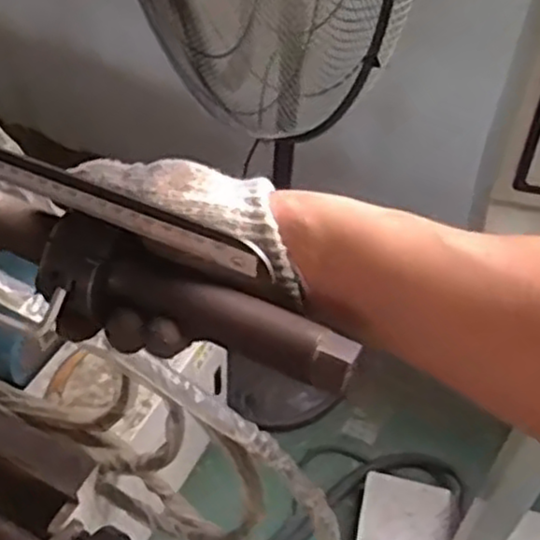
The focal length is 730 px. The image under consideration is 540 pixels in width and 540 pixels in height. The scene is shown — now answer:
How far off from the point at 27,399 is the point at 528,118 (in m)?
0.876

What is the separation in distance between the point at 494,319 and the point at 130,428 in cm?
97.2

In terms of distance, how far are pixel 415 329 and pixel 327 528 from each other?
26.44 inches

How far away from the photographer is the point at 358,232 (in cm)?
37.6

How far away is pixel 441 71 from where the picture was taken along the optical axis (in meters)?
1.361

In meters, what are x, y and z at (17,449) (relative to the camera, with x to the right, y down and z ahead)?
(-0.366, 0.261, 1.024)

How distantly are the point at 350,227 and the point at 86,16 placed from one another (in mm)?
1759

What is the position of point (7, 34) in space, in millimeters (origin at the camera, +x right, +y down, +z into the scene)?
(-758, -683, 2070)

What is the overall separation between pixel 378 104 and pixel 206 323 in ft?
3.815

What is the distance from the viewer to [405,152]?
149.5cm

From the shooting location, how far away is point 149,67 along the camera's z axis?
1936mm

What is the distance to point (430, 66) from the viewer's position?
136.5cm

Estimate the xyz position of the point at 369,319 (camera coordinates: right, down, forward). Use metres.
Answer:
(0.051, 0.026, 0.383)

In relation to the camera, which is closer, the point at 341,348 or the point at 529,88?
the point at 341,348

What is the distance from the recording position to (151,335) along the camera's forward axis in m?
0.389

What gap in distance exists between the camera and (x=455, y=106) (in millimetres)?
1393

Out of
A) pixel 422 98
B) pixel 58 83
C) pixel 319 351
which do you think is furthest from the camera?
pixel 58 83

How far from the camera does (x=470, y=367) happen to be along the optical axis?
36.3 centimetres

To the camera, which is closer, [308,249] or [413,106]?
[308,249]

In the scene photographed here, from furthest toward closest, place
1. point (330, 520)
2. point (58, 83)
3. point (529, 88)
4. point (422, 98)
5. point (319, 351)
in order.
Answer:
point (58, 83) > point (422, 98) > point (330, 520) > point (529, 88) > point (319, 351)

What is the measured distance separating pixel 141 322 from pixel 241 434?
548 millimetres

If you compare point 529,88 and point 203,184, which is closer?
point 203,184

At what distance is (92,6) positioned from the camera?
1896 millimetres
